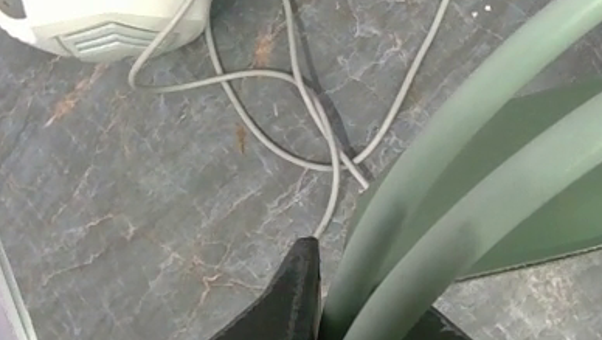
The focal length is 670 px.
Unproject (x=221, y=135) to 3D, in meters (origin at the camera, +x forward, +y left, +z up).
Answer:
(0.423, 0.049, 0.021)

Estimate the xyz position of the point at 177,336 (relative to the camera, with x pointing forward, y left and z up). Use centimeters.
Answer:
(45.3, 8.1, -11.0)

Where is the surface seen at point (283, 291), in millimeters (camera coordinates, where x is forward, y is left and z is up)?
(114, 3, -20)

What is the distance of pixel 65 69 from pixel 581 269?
359mm

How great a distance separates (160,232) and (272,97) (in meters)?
0.123

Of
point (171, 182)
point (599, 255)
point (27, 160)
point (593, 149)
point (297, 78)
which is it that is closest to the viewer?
point (593, 149)

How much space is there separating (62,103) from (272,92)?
0.551ft

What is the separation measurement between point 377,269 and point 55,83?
432 millimetres

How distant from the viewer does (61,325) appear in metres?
0.502

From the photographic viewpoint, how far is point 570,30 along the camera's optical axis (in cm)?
8.7

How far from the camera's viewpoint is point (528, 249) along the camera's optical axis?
0.100 meters

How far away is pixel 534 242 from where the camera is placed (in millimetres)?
100

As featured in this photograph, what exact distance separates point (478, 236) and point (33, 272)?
1.592 ft

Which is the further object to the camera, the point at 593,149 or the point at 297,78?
the point at 297,78

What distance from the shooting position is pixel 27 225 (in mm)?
508

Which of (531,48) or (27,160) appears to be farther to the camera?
(27,160)

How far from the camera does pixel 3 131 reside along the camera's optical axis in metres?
0.511

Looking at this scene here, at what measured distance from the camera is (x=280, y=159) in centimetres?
40.5

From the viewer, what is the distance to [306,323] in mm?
100

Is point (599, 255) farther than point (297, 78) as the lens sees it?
No

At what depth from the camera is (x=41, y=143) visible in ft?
1.622

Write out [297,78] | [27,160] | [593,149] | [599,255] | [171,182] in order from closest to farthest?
1. [593,149]
2. [599,255]
3. [297,78]
4. [171,182]
5. [27,160]
